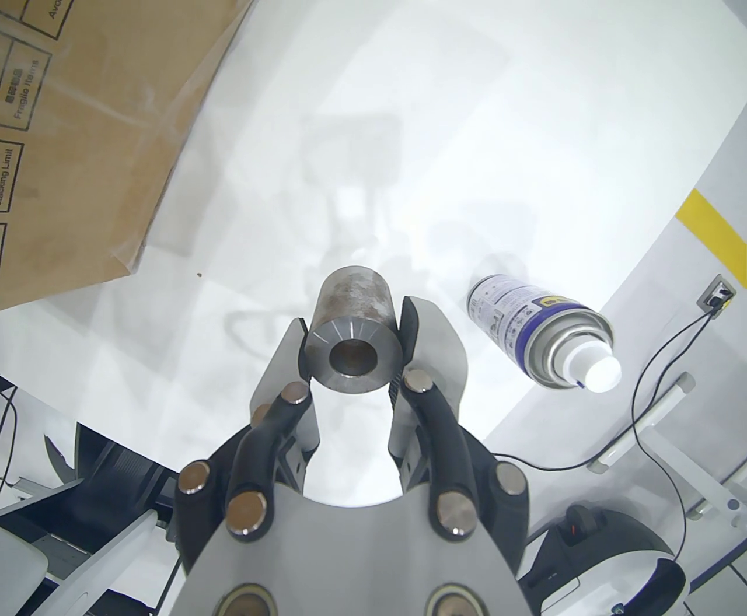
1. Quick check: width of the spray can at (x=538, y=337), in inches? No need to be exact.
2 in
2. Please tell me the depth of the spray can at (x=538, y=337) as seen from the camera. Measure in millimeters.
139 mm
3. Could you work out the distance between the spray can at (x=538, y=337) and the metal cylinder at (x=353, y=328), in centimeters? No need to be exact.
10 cm
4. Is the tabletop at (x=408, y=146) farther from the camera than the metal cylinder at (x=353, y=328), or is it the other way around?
the tabletop
